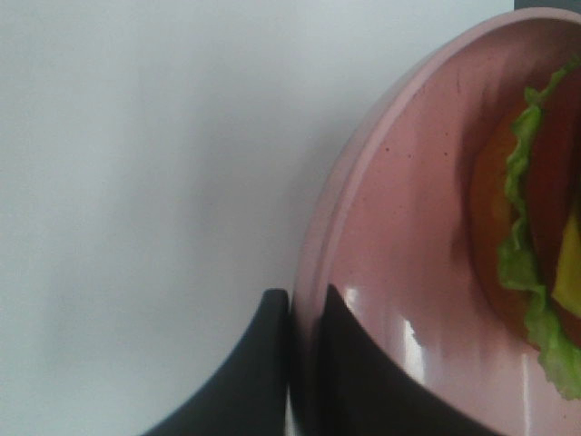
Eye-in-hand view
Prompt: What depth would a depth sensor at the camera report for the salmon-pink plate near column 399, row 228?
A) 27.8 centimetres B) 7.9 centimetres C) 14.8 centimetres D) 52.1 centimetres
Response: C) 14.8 centimetres

Prompt: What depth would a depth sensor at the camera report for the burger near column 536, row 246?
A) 13.2 centimetres B) 38.6 centimetres C) 65.8 centimetres D) 22.6 centimetres
Response: A) 13.2 centimetres

Prompt: What depth would a depth sensor at the camera report for point column 425, row 29?
A) 28.5 centimetres B) 59.0 centimetres
Response: A) 28.5 centimetres

Prompt: What depth would a depth sensor at the camera report for point column 364, row 246?
A) 14.1 centimetres B) 7.5 centimetres
Response: A) 14.1 centimetres

Prompt: What depth would a depth sensor at the camera report for point column 216, row 212?
A) 42.7 centimetres B) 21.7 centimetres
Response: B) 21.7 centimetres

Prompt: What depth would a depth sensor at the camera report for point column 116, row 258?
A) 8.1 centimetres B) 19.6 centimetres C) 5.2 centimetres D) 12.6 centimetres
Response: B) 19.6 centimetres

Prompt: Who's closer to the camera, point column 492, row 335 or point column 267, row 204?
A) point column 267, row 204 B) point column 492, row 335
Response: B) point column 492, row 335

Prompt: Can you tell how far point column 295, row 74 is from the camera?
A) 2.3 centimetres B) 24.1 centimetres C) 5.0 centimetres D) 11.0 centimetres
Response: B) 24.1 centimetres

